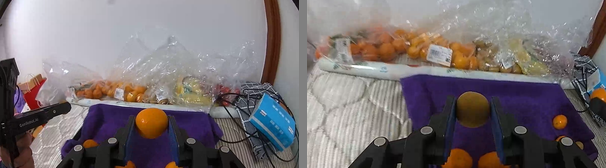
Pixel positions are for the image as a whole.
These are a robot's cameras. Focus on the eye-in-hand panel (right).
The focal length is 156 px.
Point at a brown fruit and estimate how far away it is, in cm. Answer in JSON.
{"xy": [472, 109], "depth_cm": 11.0}
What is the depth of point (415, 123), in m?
0.188
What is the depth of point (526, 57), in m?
0.363
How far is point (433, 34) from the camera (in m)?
0.343
